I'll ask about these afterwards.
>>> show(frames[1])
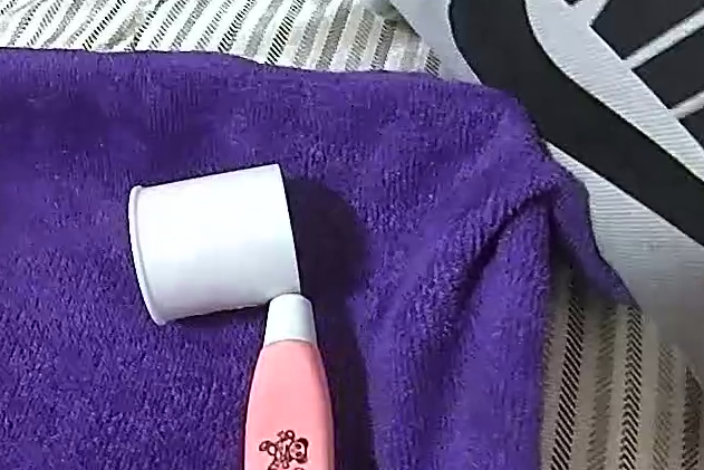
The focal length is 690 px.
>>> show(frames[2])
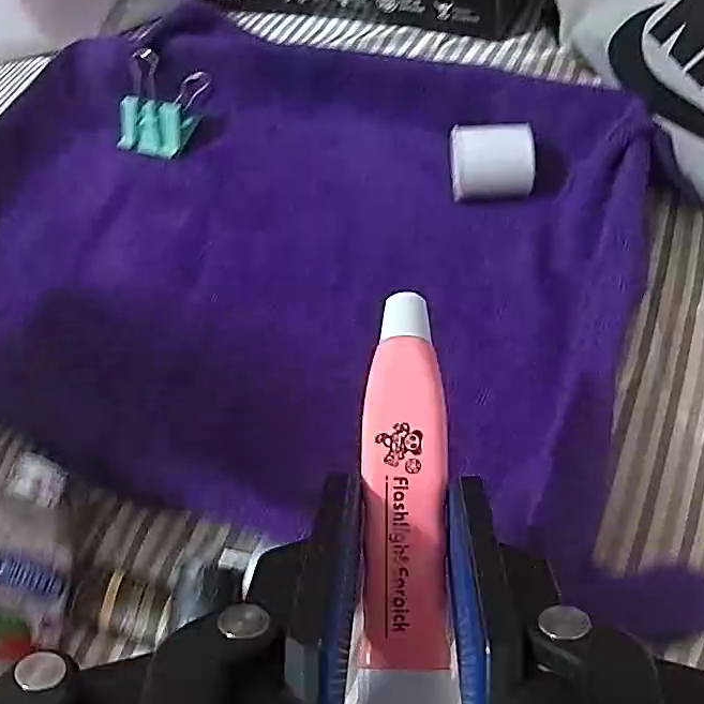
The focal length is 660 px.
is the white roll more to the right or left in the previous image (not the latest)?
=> Left.
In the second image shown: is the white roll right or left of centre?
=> Right.
